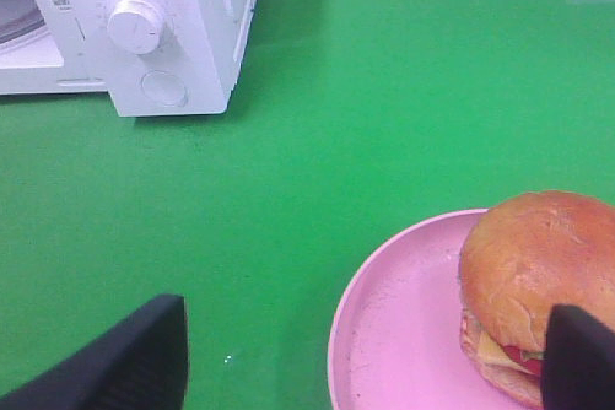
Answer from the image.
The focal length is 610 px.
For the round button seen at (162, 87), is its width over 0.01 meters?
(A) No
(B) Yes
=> (B)
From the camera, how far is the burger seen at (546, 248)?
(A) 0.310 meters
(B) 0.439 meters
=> (A)
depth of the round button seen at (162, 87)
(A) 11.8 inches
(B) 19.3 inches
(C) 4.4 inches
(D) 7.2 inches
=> (B)
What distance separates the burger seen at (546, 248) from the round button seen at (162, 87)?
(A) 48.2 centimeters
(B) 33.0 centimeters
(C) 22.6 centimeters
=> (B)
